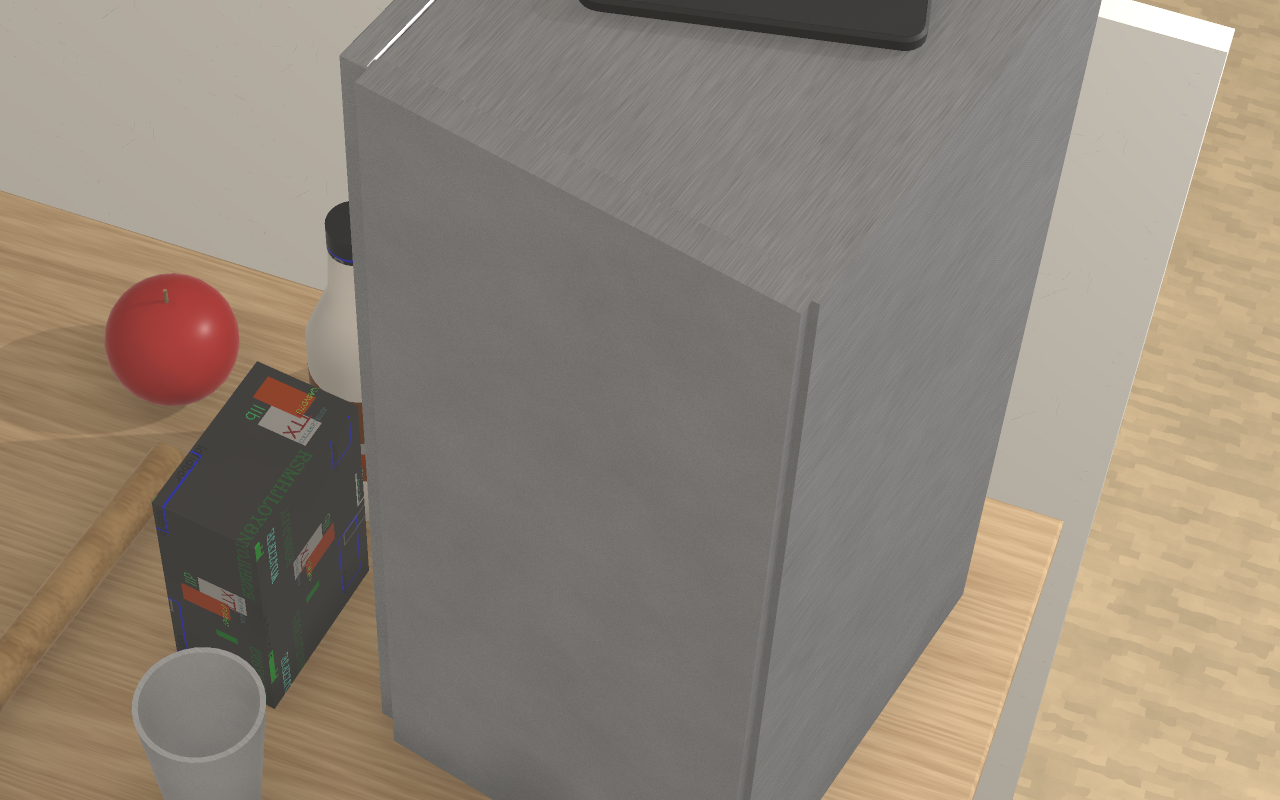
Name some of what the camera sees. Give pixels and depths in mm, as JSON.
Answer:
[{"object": "cup", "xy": [203, 723], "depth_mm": 1542}]

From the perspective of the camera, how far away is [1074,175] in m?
1.803

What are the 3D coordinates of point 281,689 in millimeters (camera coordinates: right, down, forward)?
(-196, 158, 1602)

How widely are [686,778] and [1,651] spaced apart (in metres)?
0.406

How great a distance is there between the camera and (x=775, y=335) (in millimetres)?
1130

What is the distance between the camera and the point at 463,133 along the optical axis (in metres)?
1.159

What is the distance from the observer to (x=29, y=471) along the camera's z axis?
1.693m

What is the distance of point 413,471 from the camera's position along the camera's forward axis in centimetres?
137.2

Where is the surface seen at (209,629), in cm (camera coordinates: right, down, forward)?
(-23.1, 12.3, 157.0)

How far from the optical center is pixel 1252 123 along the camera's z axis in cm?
303.6

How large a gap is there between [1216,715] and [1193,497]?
0.236 m

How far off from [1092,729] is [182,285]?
1.181m

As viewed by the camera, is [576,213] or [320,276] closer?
[576,213]

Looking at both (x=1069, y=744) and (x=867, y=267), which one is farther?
(x=1069, y=744)

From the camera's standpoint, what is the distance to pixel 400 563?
144.5 cm

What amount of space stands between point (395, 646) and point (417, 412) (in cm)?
22.1

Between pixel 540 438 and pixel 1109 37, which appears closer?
pixel 540 438

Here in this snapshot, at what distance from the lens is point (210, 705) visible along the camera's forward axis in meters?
1.531
